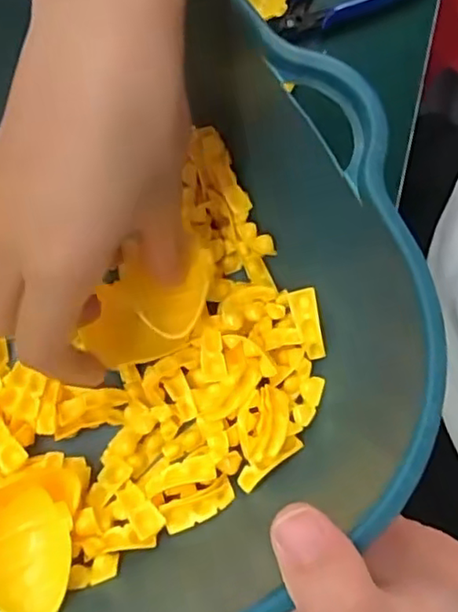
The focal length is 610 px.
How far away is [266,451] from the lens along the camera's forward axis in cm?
24.6

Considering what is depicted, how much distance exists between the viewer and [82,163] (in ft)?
0.61

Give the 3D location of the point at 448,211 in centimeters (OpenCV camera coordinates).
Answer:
(15.6, -6.8, 43.1)

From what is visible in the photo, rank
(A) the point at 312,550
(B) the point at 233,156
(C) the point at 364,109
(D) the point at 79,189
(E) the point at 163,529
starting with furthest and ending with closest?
(B) the point at 233,156 > (E) the point at 163,529 > (C) the point at 364,109 > (D) the point at 79,189 > (A) the point at 312,550

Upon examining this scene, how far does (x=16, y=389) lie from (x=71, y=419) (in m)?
0.03

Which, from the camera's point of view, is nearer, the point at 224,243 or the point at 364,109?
the point at 364,109

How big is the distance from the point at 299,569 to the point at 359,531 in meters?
0.02

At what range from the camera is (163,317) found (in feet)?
0.88

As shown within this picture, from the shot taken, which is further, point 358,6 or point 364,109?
point 358,6

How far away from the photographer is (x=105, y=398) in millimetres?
266

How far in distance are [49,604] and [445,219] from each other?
1.115 feet

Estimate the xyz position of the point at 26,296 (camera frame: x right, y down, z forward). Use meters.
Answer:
(-0.068, -0.004, 0.207)

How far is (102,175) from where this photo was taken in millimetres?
189

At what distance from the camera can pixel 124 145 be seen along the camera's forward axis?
0.19 m

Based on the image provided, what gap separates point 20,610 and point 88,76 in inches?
7.35

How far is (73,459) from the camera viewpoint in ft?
0.84

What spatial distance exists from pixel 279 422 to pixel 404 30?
0.974 ft

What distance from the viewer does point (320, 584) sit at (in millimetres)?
156

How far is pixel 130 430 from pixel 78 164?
0.397 ft

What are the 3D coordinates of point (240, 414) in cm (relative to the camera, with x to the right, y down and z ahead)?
(0.5, 4.5, 25.8)

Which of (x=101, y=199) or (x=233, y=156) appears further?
(x=233, y=156)

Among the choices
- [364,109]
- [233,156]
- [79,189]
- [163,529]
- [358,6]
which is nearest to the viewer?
[79,189]

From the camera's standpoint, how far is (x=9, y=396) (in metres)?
0.27
